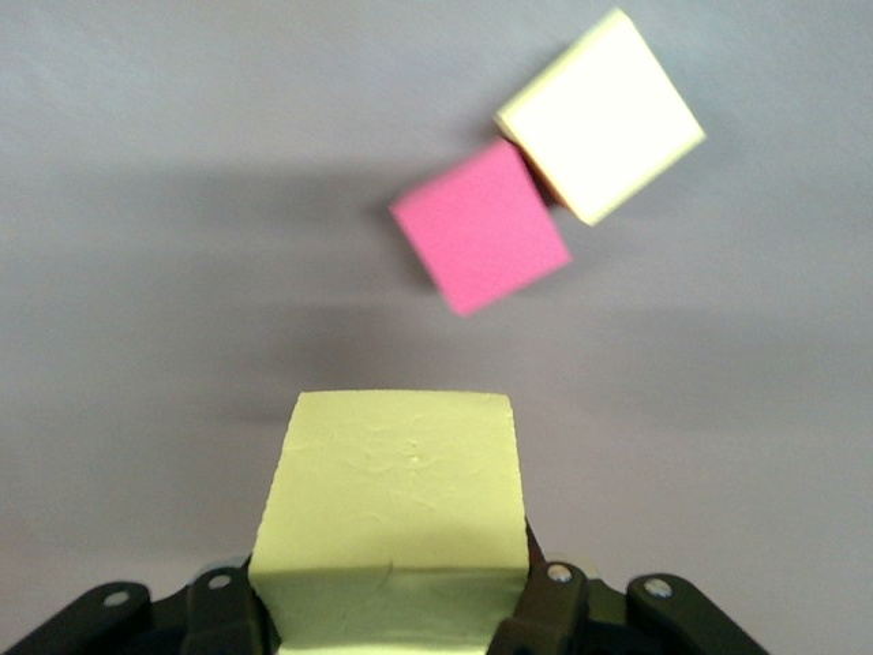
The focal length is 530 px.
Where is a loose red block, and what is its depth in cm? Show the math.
Pixel: (480, 228)
Endpoints: (448, 172), (520, 288)
Span in pixels = sqrt((520 - 448)**2 + (288 - 172)**2) = 137 px
Real span ~ 6.2 cm
Depth = focal length * real span / span in pixels = 530 * 6.2 / 137 = 24.0 cm
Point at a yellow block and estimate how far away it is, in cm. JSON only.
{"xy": [602, 116], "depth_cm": 21.9}
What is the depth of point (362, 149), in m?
0.285
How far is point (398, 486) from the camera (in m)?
0.124
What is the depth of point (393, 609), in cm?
11.1
